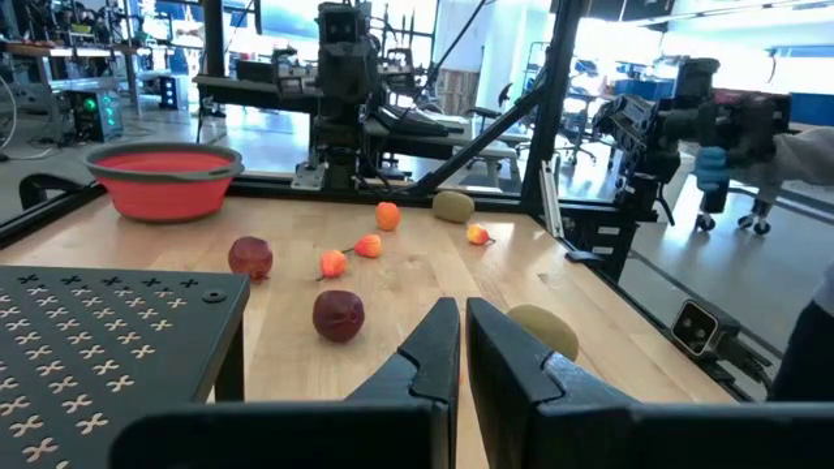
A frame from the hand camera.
Prompt: Write the position of the dark red ball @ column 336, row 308 relative to the camera as x, y, z, in inches, using the axes x right, y down, z forward.
Response: (-2.9, 2.4, 14.5)

Prompt: Determine where the brown-green kiwi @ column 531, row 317 lies with respect to the gripper's fingertips, reporting x, y, z in inches with camera axes x right, y down, z forward.
Response: (3.5, 2.0, 10.5)

